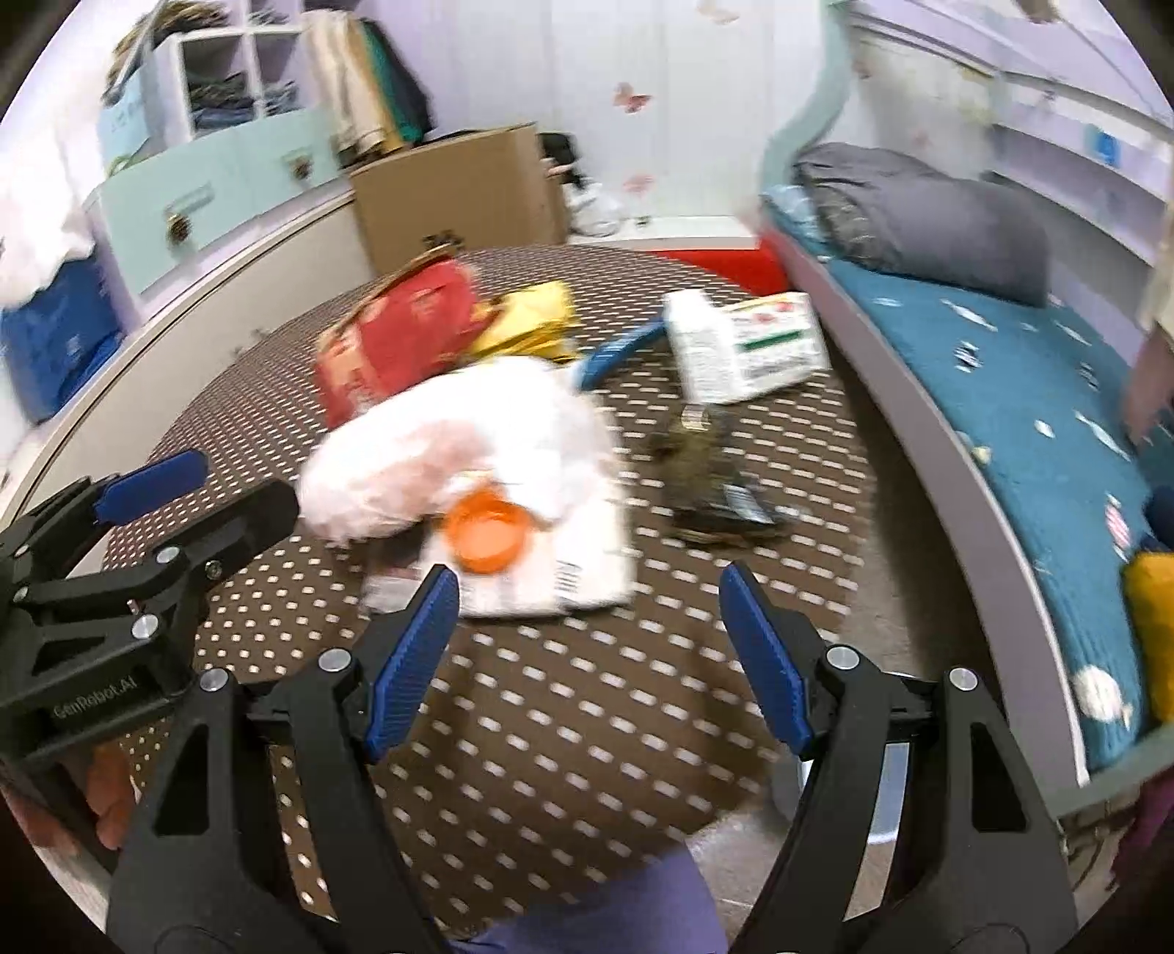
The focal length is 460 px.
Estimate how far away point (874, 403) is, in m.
1.241
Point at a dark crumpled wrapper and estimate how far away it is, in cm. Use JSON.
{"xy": [712, 478], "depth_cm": 17.2}
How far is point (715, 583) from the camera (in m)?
0.157
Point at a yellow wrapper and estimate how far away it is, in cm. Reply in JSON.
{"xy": [527, 319], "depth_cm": 24.5}
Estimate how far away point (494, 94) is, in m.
1.239
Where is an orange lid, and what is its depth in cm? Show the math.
Position in the image: (488, 532)
Opposite edges: (454, 505), (519, 563)
Span in the image = √((519 - 454)² + (563 - 505)²) = 87 px
Actual span ≈ 3.2 cm
Distance = focal length · actual span / span in the image = 460 · 3.2 / 87 = 16.9 cm
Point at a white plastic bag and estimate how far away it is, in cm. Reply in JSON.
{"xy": [456, 448], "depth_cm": 15.9}
